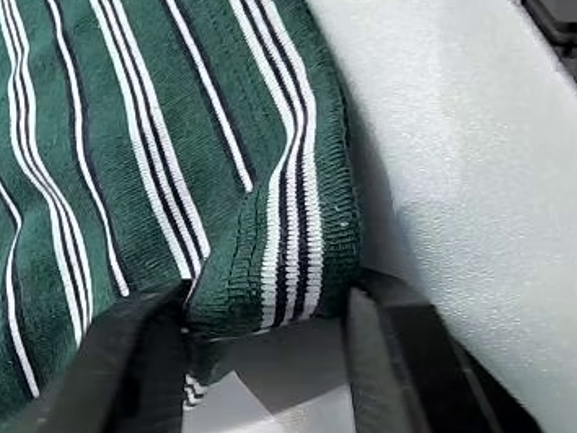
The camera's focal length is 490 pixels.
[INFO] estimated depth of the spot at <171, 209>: 115 millimeters
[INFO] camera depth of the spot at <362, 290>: 82 millimeters
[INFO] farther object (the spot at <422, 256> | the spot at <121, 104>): the spot at <121, 104>
